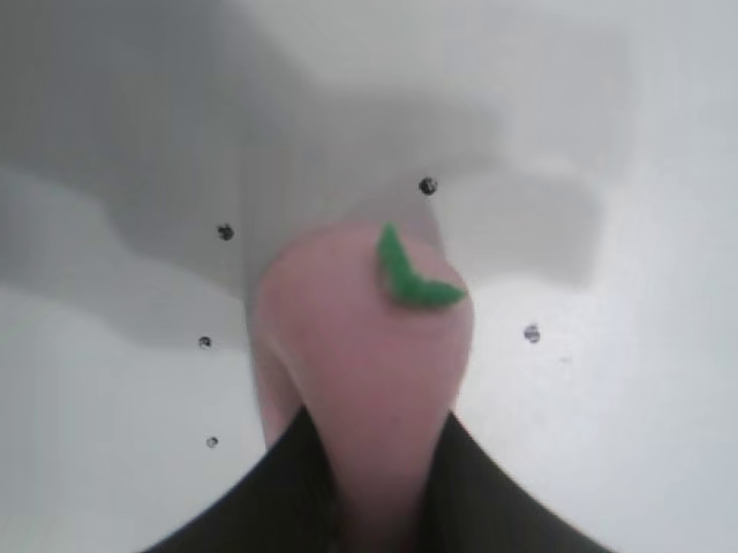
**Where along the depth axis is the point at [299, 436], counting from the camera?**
9.1 cm.

